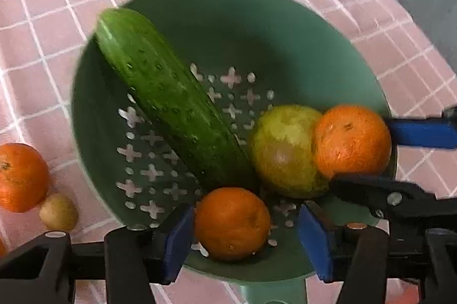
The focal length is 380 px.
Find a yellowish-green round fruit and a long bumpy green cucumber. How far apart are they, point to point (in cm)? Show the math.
Yellowish-green round fruit: pixel (282, 132), depth ≈ 23.7 cm
Long bumpy green cucumber: pixel (165, 88), depth ≈ 20.1 cm
Gap in the image plane ≈ 7.1 cm
Depth gap = 23.7 - 20.1 = 3.6 cm
Distance = √(gap in the image plane² + depth gap²) = √(7.1² + 3.6²) = 8.0 cm
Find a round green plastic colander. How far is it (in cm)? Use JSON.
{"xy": [257, 50], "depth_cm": 29.1}
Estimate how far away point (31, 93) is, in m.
0.249
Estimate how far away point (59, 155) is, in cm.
23.5
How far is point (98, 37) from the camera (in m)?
0.190
